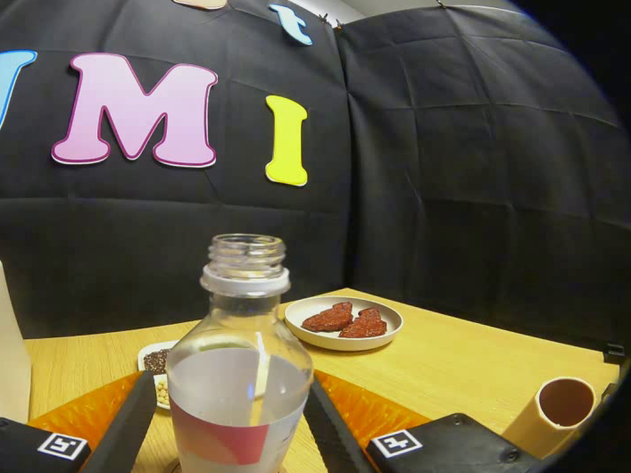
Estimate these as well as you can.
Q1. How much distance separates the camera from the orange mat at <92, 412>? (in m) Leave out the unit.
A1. 0.068

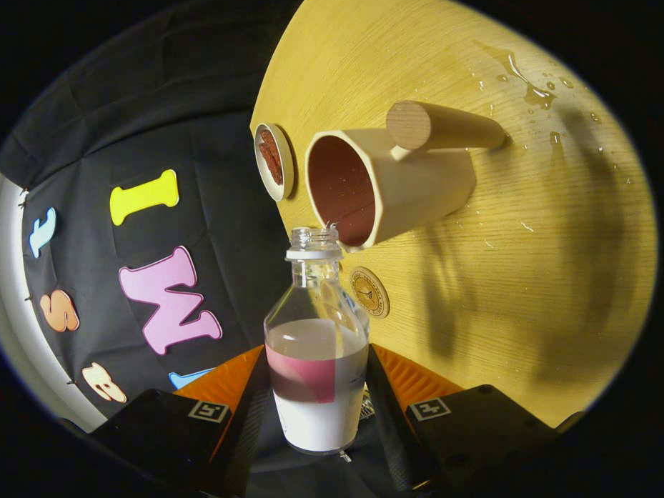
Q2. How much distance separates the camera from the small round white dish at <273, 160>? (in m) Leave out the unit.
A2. 0.537

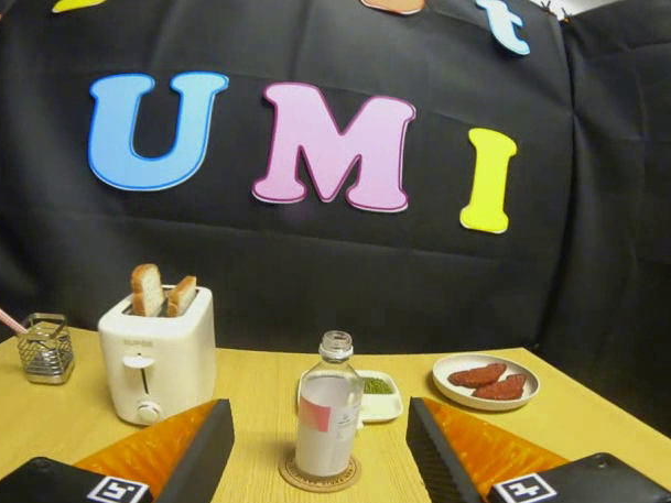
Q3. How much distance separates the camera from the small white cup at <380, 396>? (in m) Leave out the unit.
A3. 0.513

